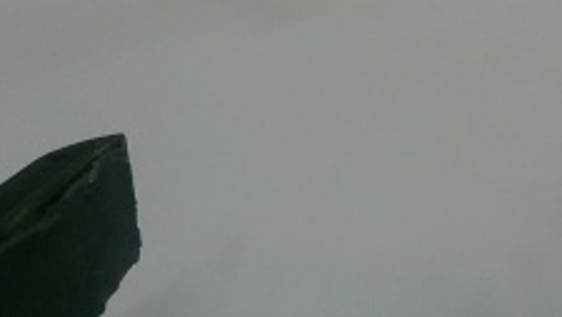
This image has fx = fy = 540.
more distant of the point at (128, 223) / the point at (233, 270)	the point at (233, 270)
farther item, the point at (198, 260) vs the point at (368, 66)	the point at (368, 66)
distance camera to the point at (463, 96)	26.7 centimeters
